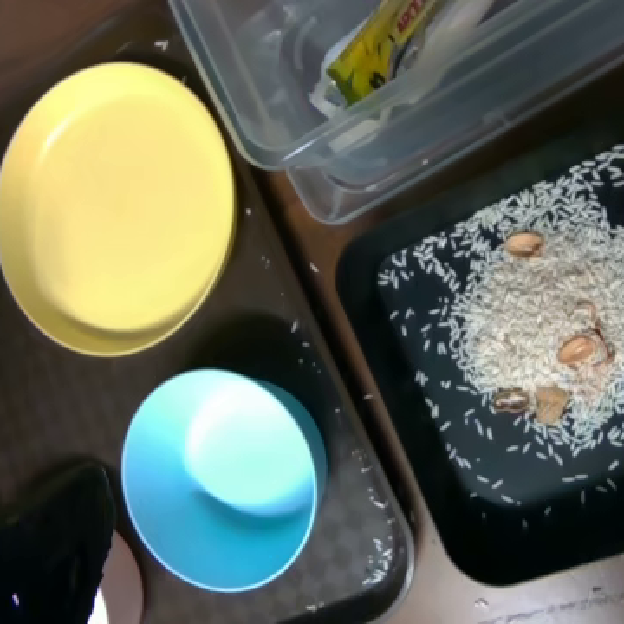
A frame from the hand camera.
The TCP must translate sideways to align with the blue bowl near 224,453, by 94 millimetres to the left.
From the end effector fingertips to the brown tray near 35,404 it is 384 millimetres.
Along where the gripper points, the separation between its tips and the blue bowl near 224,453 is 207 millimetres.
